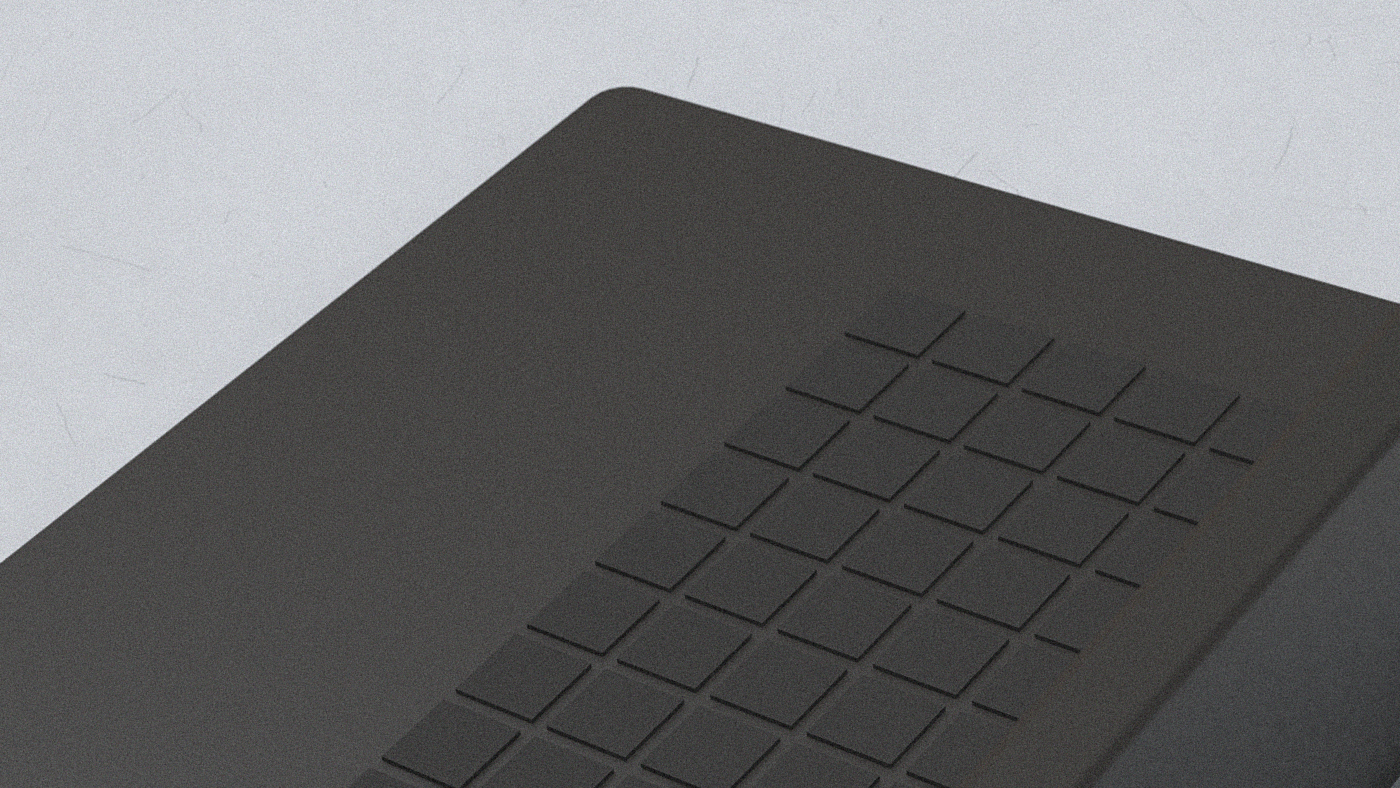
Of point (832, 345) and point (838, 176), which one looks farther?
point (838, 176)

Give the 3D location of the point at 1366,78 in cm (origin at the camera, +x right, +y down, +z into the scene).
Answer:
(13.5, -6.4, 75.9)

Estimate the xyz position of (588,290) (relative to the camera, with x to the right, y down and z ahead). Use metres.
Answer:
(-0.021, -0.020, 0.705)

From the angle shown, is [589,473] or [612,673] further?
[589,473]

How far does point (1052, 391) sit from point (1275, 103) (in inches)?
4.84

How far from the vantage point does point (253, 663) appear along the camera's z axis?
0.625 metres

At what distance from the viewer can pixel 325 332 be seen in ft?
2.308

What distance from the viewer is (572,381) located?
682 mm

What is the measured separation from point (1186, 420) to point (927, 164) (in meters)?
0.119

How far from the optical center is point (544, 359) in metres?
0.688

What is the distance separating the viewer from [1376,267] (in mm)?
704

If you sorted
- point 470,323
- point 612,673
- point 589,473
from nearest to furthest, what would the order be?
point 612,673 → point 589,473 → point 470,323

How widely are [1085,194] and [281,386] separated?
0.538ft

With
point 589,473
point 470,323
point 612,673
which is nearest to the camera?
point 612,673

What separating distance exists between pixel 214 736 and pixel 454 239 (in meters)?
0.146

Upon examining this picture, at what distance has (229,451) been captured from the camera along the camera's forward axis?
67.6cm

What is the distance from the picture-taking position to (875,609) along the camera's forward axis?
0.617 m

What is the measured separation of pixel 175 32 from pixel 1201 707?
1.769ft

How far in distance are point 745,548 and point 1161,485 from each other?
72 mm

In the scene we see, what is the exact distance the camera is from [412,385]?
686 millimetres

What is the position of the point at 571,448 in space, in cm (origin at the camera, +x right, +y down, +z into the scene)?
(-2.3, 1.0, 66.5)

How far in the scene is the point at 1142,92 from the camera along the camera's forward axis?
764mm
